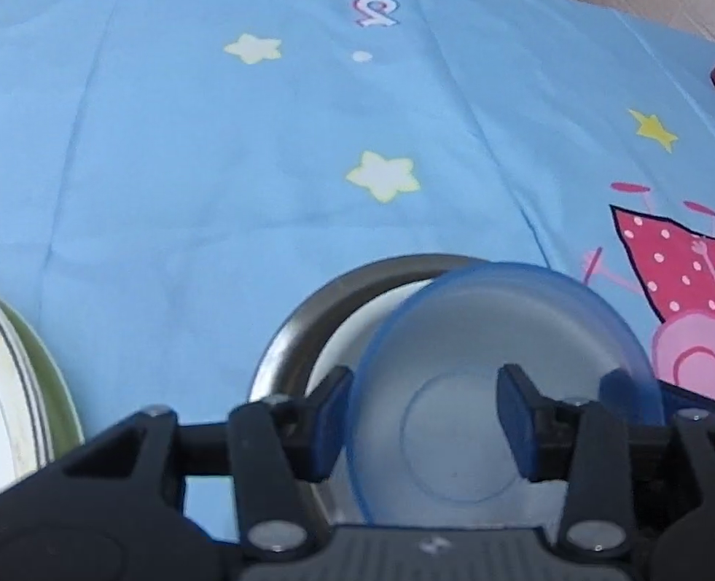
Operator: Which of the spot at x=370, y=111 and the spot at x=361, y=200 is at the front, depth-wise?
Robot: the spot at x=361, y=200
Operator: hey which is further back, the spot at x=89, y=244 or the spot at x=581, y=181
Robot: the spot at x=581, y=181
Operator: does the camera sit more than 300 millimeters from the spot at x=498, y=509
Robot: no
